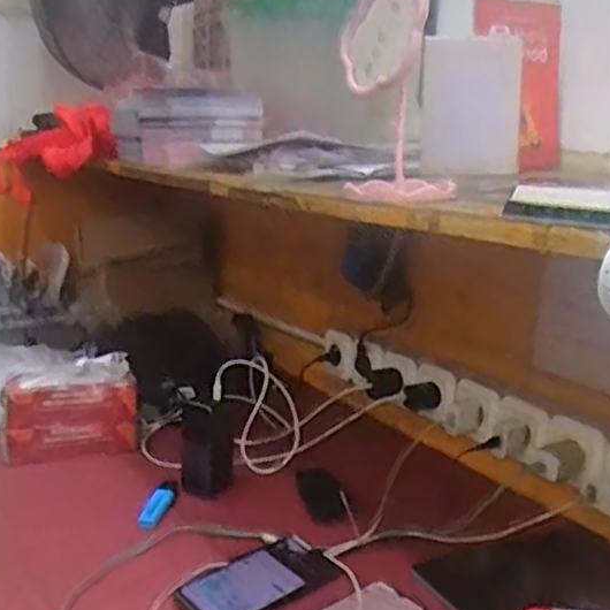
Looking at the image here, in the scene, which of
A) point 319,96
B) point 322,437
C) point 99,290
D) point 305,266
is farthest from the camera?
point 99,290

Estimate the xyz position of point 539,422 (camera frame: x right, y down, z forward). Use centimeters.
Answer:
(28.9, 14.5, 94.5)

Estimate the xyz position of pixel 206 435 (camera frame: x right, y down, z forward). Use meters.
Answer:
(-0.126, 0.167, 0.985)

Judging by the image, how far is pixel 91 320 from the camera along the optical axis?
1.528m

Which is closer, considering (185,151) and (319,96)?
(185,151)

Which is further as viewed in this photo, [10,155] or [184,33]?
[184,33]

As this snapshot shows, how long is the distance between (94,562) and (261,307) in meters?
0.822

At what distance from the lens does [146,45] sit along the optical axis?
145.7 centimetres

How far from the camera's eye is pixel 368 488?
3.265 ft

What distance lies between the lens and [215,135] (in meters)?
1.030

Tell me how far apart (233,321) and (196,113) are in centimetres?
57.4

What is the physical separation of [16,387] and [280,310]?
2.084 ft

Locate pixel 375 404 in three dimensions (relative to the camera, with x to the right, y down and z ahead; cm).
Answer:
(9.8, 13.8, 106.3)

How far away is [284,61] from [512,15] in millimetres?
358

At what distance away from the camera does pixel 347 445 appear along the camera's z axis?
41.22 inches

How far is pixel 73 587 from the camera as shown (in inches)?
30.68

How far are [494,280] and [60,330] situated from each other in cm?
84.6

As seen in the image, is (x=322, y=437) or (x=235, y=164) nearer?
(x=235, y=164)

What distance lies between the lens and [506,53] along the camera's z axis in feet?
2.545

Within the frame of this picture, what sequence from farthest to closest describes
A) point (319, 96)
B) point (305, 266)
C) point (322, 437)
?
point (305, 266) > point (319, 96) > point (322, 437)

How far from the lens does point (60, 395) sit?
1.045 meters

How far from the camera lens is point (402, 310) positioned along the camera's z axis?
3.808 feet

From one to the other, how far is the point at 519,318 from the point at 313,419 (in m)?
0.322
